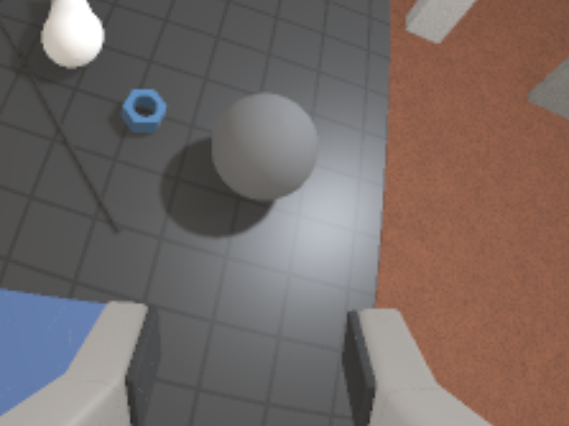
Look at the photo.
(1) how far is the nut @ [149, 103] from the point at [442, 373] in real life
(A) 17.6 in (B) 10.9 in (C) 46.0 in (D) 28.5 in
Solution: (C) 46.0 in
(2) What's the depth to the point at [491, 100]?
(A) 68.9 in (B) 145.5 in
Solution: (A) 68.9 in
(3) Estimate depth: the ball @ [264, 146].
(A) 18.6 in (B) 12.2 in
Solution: (B) 12.2 in
